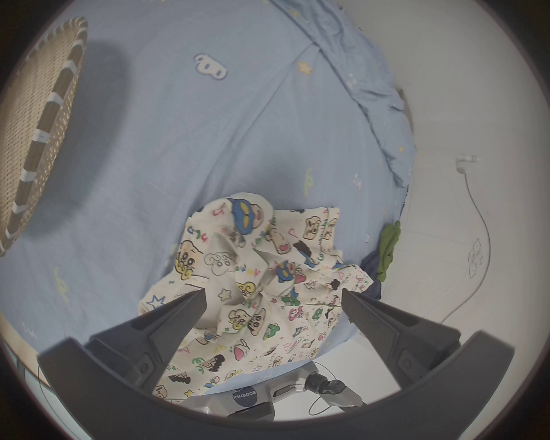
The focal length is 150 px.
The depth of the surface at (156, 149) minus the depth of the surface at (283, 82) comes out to -68 millimeters.
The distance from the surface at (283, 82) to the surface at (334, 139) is 158 millimeters.
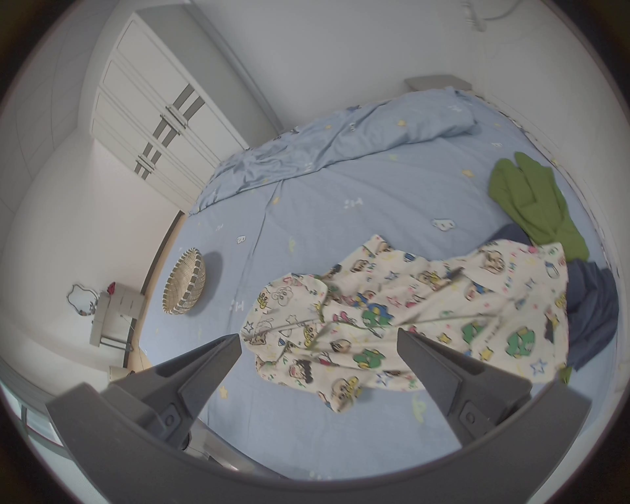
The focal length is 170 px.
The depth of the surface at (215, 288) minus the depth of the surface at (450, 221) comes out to 224 millimeters.
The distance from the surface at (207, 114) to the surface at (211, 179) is 474 millimeters.
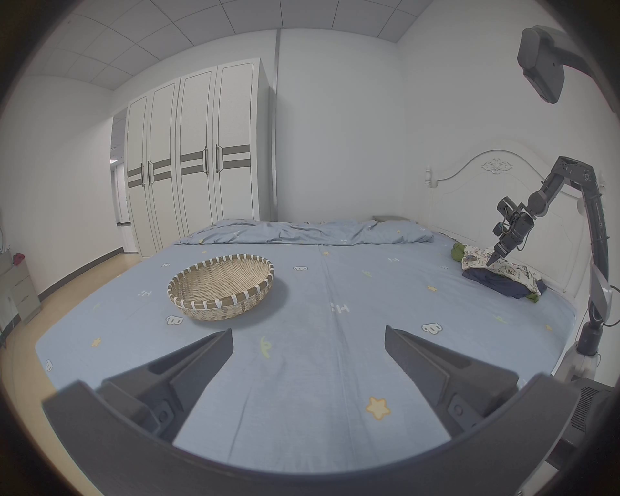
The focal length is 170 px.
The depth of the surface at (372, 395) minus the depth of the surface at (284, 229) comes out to -773 millimeters.
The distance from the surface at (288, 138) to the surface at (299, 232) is 1301 millimeters.
